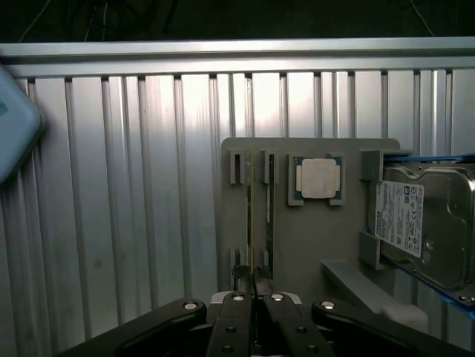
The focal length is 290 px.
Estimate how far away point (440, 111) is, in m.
0.34
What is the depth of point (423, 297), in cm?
36.0
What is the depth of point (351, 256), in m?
0.34
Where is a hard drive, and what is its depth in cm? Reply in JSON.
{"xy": [421, 206], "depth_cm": 24.2}
